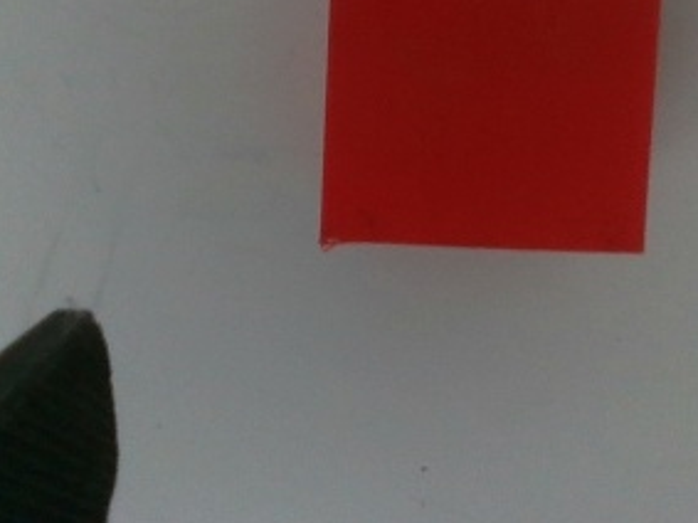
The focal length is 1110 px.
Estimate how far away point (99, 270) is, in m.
0.218
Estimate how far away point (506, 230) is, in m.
0.173
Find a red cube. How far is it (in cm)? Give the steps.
Pixel: (494, 8)
Opposite edges: (329, 79), (652, 93)
Size in the image = √((652 - 329)² + (93 - 79)²) = 323 px
Actual size ≈ 4.9 cm
Depth = focal length × actual size / size in the image = 1110 × 4.9 / 323 = 16.8 cm
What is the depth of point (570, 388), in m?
0.223
